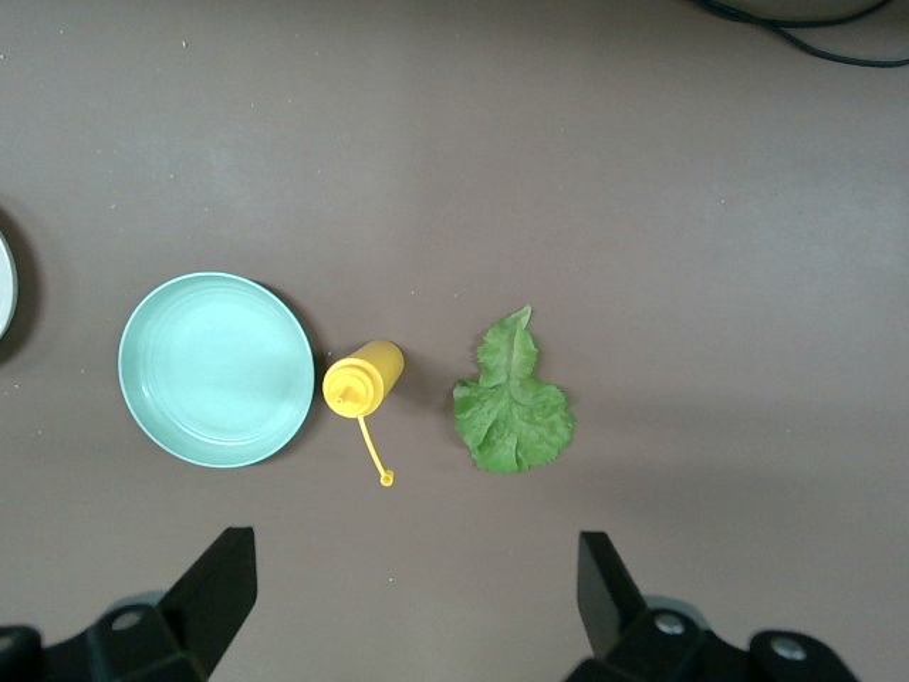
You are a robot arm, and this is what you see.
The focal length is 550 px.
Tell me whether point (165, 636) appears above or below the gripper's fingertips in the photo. Point (165, 636) appears below the gripper's fingertips in the photo.
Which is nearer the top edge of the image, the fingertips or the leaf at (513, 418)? The leaf at (513, 418) is nearer the top of the image than the fingertips.
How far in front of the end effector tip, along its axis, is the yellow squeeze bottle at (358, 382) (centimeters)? Along the gripper's pointing direction, the yellow squeeze bottle at (358, 382) lies ahead of the fingertips by 25.2 centimeters.
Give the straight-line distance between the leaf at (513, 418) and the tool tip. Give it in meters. Measured from the fingertips, the leaf at (513, 418) is 0.401 meters away.
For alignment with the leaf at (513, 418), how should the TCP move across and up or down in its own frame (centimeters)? The sideways and vertical offset from the gripper's axis to the leaf at (513, 418) is 7.1 centimeters right and 6.2 centimeters down.
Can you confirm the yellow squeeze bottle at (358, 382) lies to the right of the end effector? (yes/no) no
